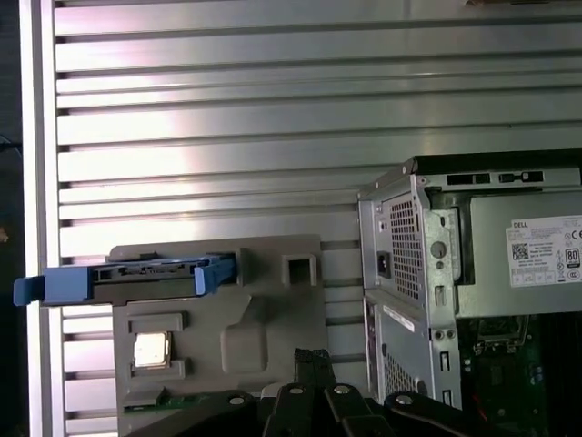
I'd like the distance from the camera to the disk at pixel (x=146, y=274). No need to be exact.
223mm
How far back from the lens is the spot at pixel (x=31, y=141)? No need to be exact.
378mm
What's the distance to the spot at pixel (x=199, y=367) from the camera position? No need to be exact.
365mm
The spot at pixel (x=427, y=165) and the spot at pixel (x=322, y=340): which one is nearer to the camera?
The spot at pixel (x=427, y=165)
how far the spot at pixel (x=31, y=141) from the disk at pixel (x=146, y=274)
No need to be exact.
269mm
Compute the norm of the vector from the spot at pixel (x=101, y=103) to the spot at pixel (x=522, y=67). No need to be exact.
464mm
